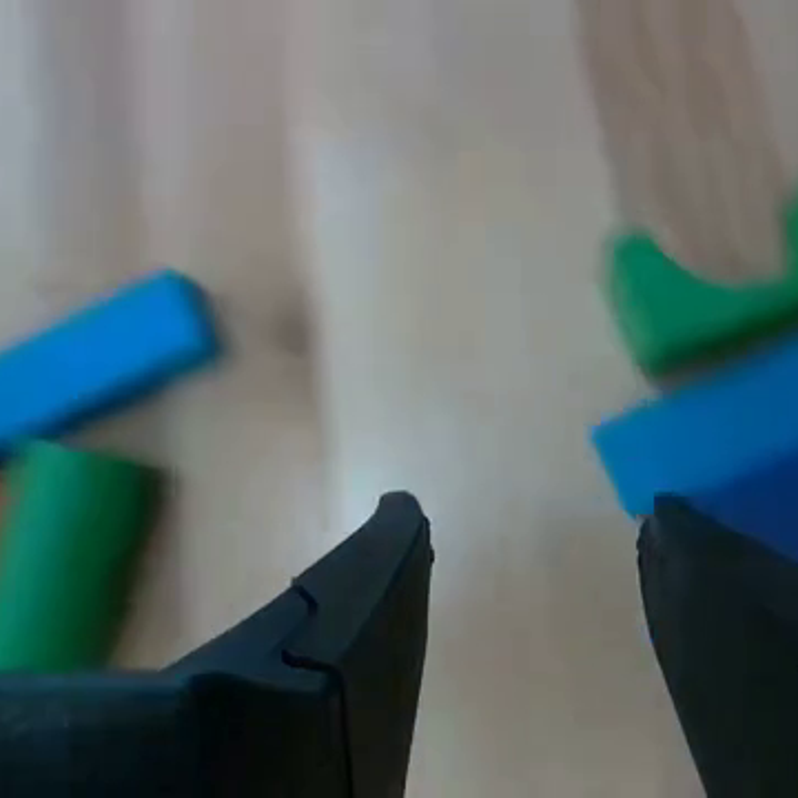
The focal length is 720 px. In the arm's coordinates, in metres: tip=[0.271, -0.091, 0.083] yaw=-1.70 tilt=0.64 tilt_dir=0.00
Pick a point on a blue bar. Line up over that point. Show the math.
Blue bar: at (790, 428)
Where the gripper would land: (537, 565)
Offset right in the picture ≈ 0.059 m
Offset up in the picture ≈ 0.029 m
Picture right, in the arm's axes = (cos(yaw), sin(yaw)) = (cos(-1.70), sin(-1.70)) = (-0.129, -0.992)
Picture up, in the arm's axes = (-sin(yaw), cos(yaw)) = (0.992, -0.129)
Move = offset right × picture right + offset up × picture up = 0.059 × (-0.129, -0.992) + 0.029 × (0.992, -0.129) = (0.021, -0.062) m
New position = tip + move = (0.271, -0.091) + (0.021, -0.062) = (0.292, -0.153) m
Distance to move = √(0.021² + (-0.062)²) = 0.065 m
Already lined up (within 0.02 m)? 0.065 ≥ 0.02, so no
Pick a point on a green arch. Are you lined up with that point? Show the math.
Green arch: at (719, 322)
Where the gripper would land: (537, 565)
Offset right in the picture ≈ 0.044 m
Offset up in the picture ≈ 0.052 m
Picture right, in the arm's axes = (cos(yaw), sin(yaw)) = (cos(-1.70), sin(-1.70)) = (-0.129, -0.992)
Picture up, in the arm's axes = (-sin(yaw), cos(yaw)) = (0.992, -0.129)
Move = offset right × picture right + offset up × picture up = 0.044 × (-0.129, -0.992) + 0.052 × (0.992, -0.129) = (0.046, -0.050) m
New position = tip + move = (0.271, -0.091) + (0.046, -0.050) = (0.317, -0.141) m
Distance to move = √(0.046² + (-0.050)²) = 0.068 m
Lined up (within 0.02 m)? 0.068 ≥ 0.02, so no
